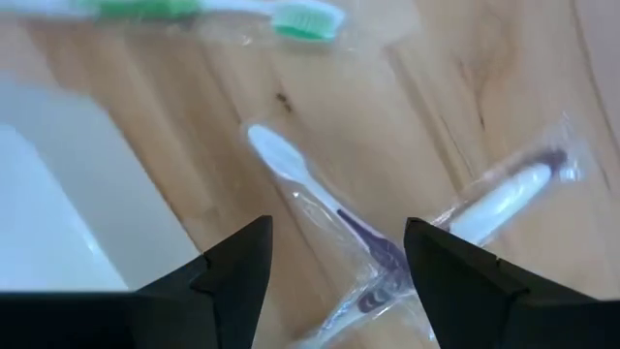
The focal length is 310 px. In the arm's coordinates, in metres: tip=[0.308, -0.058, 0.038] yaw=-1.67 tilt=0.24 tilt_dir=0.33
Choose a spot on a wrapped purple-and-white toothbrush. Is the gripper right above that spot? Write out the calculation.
Wrapped purple-and-white toothbrush: pixel (325, 218)
Going straight down, the gripper lands at: (341, 200)
Error right in the image ≈ -0.008 m
Error up in the image ≈ -0.010 m
Image right, in the arm's axes = (cos(yaw), sin(yaw)) = (cos(-1.67), sin(-1.67)) = (-0.099, -0.995)
Image up, in the arm's axes = (-sin(yaw), cos(yaw)) = (0.995, -0.099)
Move = error right * image right + error up * image up = -0.008 * (-0.099, -0.995) + (-0.010) * (0.995, -0.099) = (-0.009, 0.009) m
Goal = tip + move = (0.308, -0.058) + (-0.009, 0.009) = (0.299, -0.049) m
Length of the move = sqrt((-0.009)^2 + 0.009^2) = 0.013 m
Lined up (within 0.02 m)? 0.013 < 0.02, so yes
